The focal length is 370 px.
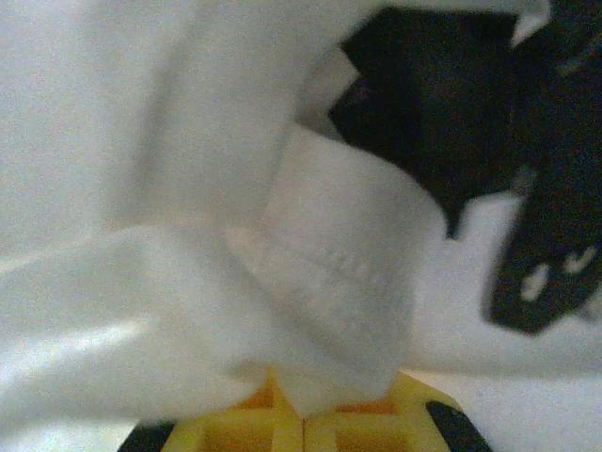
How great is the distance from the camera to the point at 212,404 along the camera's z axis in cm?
6.3

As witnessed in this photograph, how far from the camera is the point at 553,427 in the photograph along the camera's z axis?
0.099 m

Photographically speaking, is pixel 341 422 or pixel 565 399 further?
pixel 565 399

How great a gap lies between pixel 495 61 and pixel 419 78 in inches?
0.63

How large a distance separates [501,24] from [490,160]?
0.028 metres

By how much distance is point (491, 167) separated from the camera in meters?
0.083

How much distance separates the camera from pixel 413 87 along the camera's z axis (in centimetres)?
8.1

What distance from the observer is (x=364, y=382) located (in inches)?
2.82

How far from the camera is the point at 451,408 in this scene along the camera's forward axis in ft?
0.204

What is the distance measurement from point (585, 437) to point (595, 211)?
0.207 ft

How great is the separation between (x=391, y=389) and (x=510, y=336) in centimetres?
4.5

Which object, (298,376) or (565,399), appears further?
(565,399)

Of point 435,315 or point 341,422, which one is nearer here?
point 341,422

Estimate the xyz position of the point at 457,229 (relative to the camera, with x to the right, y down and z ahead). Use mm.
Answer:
(38, 1, 88)

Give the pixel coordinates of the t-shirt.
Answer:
(329, 282)

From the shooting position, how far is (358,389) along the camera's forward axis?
0.236ft

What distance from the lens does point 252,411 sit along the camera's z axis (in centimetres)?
6.2

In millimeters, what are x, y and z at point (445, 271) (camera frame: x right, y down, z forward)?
(36, 11, 91)
